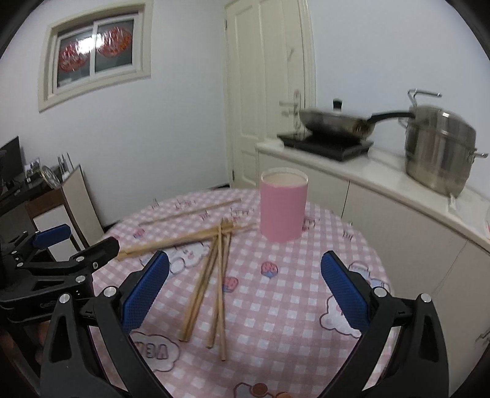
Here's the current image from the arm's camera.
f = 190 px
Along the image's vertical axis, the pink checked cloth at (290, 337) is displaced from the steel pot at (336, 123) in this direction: down.
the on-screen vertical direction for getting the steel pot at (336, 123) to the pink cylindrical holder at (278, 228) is down
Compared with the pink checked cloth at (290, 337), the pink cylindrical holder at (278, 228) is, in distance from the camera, farther.
